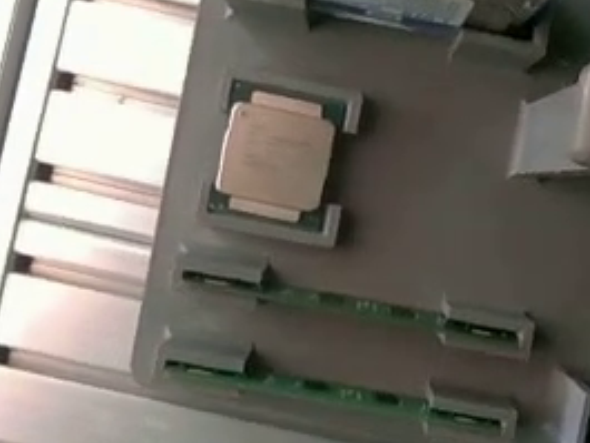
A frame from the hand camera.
depth from camera for the tray at (426, 201)
Answer:
roughly 0.366 m
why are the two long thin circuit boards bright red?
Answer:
they're green, not red
Less than 0.93 m from the camera: is that where the surface at (323, 439) is? Write 1 for yes and 0 for no.
Answer:
1
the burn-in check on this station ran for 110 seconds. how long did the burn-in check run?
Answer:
it ran for 110 seconds.
how about the surface at (321, 234), is it farther than 0.8 m from the camera
Write 1 for yes and 0 for no.
Answer:
0
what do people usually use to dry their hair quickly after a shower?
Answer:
a hair dryer
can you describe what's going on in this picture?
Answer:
a grey fixture holds a square processor chip and a pair of memory sticks, each sitting in raised holders. slatted light-coloured metal runs along the left side. part of a bluish item shows at the top edge.
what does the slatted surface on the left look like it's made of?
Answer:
it looks like it's made of metal.
